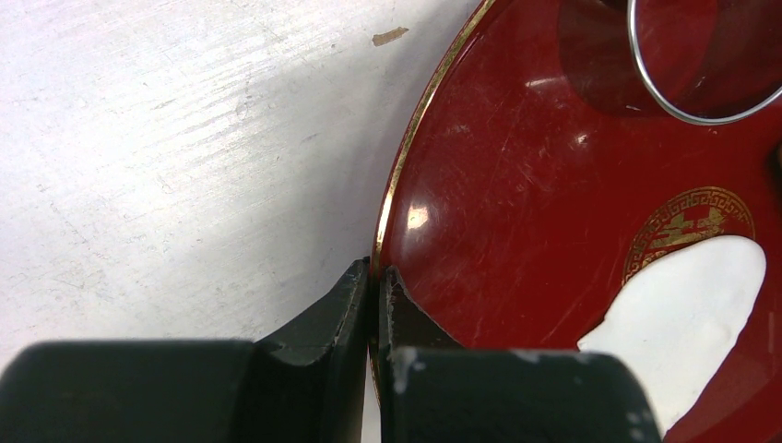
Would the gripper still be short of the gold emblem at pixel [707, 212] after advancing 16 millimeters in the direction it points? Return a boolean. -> True
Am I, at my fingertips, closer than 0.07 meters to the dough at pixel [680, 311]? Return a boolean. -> False
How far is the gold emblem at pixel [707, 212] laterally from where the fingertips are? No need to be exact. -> Right 15 centimeters
